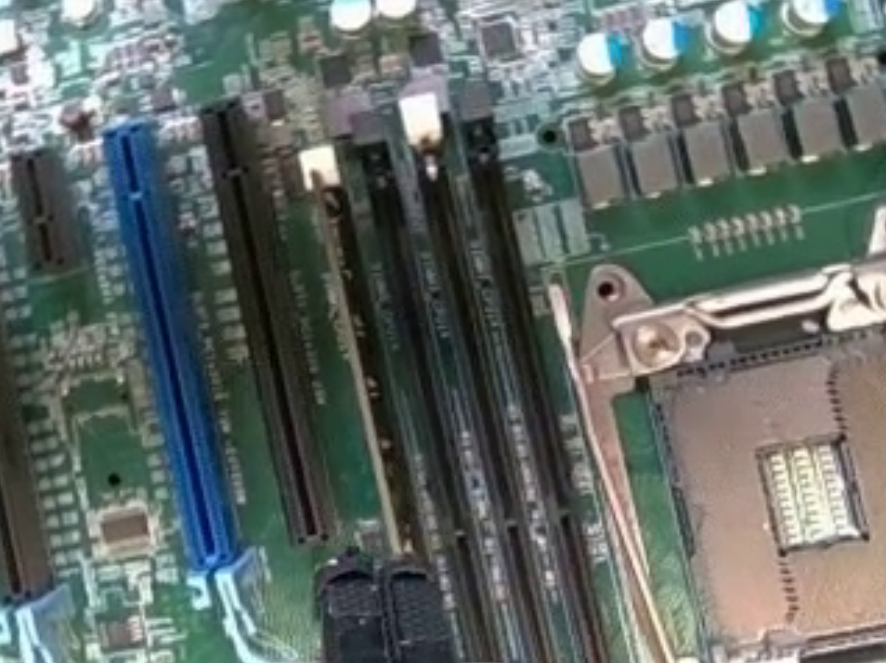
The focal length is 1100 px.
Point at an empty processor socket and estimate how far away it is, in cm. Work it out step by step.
Pixel: (798, 491)
Endpoints: (775, 351), (848, 646)
Apparent size = √((848 − 775)² + (646 − 351)²) = 304 px
True size ≈ 5.8 cm
Distance = focal length × true size / apparent size = 1100 × 5.8 / 304 = 21.0 cm
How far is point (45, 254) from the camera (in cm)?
22.4
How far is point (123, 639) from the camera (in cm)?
22.7
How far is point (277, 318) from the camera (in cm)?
21.8
